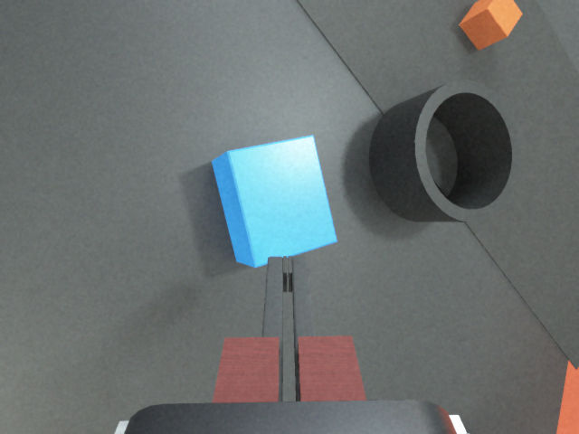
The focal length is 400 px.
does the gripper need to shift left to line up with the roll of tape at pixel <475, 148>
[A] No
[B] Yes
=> A
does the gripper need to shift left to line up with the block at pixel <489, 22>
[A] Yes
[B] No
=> B
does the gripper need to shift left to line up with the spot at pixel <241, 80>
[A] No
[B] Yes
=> B
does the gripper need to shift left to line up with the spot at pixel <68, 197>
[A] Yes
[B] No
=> A
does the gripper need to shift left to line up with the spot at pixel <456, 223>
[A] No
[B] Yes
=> A
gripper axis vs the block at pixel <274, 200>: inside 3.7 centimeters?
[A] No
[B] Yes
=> B
